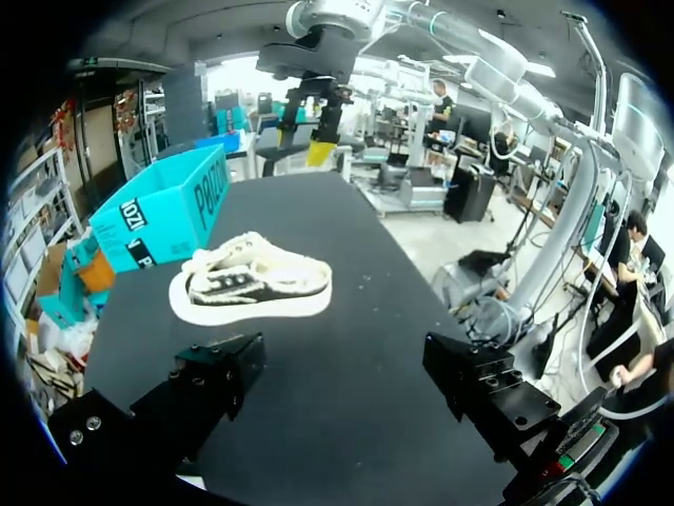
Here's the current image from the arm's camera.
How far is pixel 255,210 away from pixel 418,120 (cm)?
Approximately 199.6 cm.

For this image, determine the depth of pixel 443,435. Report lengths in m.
Approximately 0.182 m.

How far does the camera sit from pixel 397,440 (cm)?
Approximately 18.4 cm.

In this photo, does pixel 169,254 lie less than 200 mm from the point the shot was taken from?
Nope.

